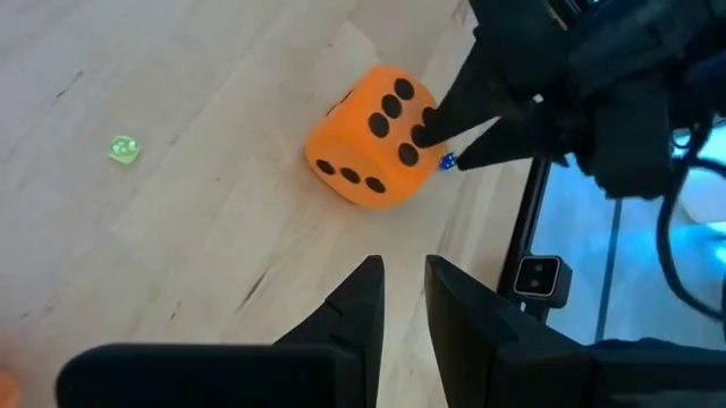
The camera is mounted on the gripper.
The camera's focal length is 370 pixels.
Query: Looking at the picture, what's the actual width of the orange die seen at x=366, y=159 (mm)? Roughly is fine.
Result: about 105 millimeters
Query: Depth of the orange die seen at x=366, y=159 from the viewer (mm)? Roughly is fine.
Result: about 252 millimeters
